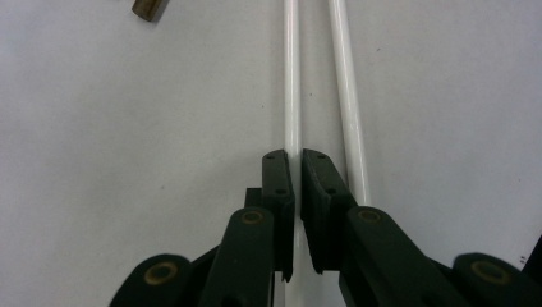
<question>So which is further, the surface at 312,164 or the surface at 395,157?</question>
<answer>When the surface at 312,164 and the surface at 395,157 are compared by camera distance, the farther is the surface at 395,157.</answer>
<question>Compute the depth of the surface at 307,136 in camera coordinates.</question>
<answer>The range from the camera to the surface at 307,136 is 11.3cm.</answer>
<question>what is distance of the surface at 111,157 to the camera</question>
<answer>The distance between the lens and the surface at 111,157 is 11.0cm.</answer>
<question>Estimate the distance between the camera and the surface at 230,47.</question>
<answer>Along the camera's viewing axis, the surface at 230,47 is 11.3cm out.</answer>
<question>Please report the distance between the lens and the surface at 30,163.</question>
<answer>The z-distance from the camera to the surface at 30,163 is 10.8cm.</answer>
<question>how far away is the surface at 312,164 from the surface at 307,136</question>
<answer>The straight-line distance between the surface at 307,136 and the surface at 312,164 is 2.7cm.</answer>
